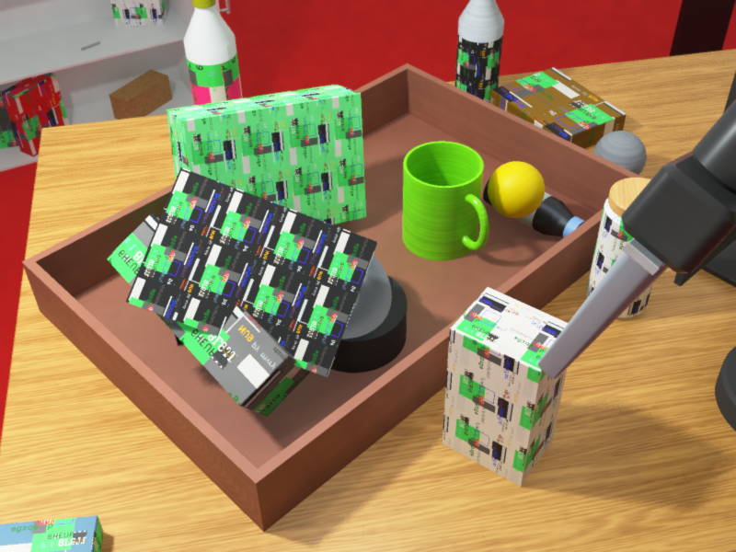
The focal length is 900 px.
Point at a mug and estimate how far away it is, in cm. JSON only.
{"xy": [443, 209], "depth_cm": 101.9}
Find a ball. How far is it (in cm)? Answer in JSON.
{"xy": [623, 150], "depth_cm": 113.7}
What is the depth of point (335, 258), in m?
0.871
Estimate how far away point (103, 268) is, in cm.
104.5
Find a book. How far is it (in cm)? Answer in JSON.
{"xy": [252, 268], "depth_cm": 86.5}
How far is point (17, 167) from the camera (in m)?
2.732
